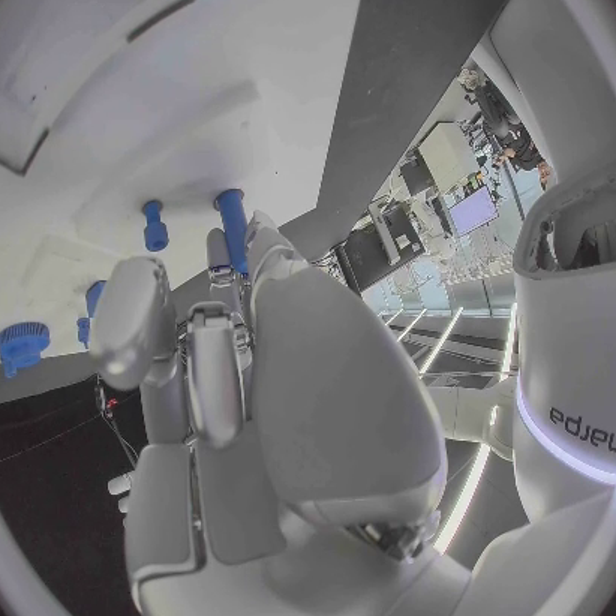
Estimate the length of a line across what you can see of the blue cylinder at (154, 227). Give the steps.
Actual size ≈ 2.2 cm
Opposite edges: (149, 203), (159, 250)
Size in the image = √((159 - 149)² + (250 - 203)²) = 48 px
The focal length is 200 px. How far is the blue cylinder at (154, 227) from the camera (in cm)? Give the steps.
Depth = focal length · actual size / size in the image = 200 · 2.2 / 48 = 9.2 cm
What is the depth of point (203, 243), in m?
0.167
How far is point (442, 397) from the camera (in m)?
0.362
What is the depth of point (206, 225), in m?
0.144
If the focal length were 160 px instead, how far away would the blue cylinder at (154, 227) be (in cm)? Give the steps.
Depth = focal length · actual size / size in the image = 160 · 2.2 / 48 = 7.3 cm
